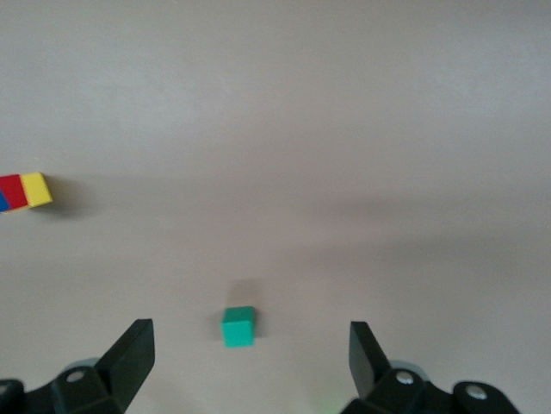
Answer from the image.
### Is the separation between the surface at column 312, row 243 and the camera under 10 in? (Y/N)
N

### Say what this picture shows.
It shows a robot gripper's view of a pale surface with a small teal block and a yellow, red and blue object at the left edge.

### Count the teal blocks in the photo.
There is one teal block.

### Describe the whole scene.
A teal block sits on a plain, pale grey surface near the bottom of the view, between two black gripper fingers. At the left edge, a multicoloured object with yellow, red and blue sections is partly cut off by the frame. Soft shadows fall across the otherwise empty surface.

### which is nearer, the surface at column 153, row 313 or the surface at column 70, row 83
the surface at column 70, row 83

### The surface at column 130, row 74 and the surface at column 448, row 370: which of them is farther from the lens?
the surface at column 448, row 370

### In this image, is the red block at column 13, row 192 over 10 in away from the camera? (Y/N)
Y

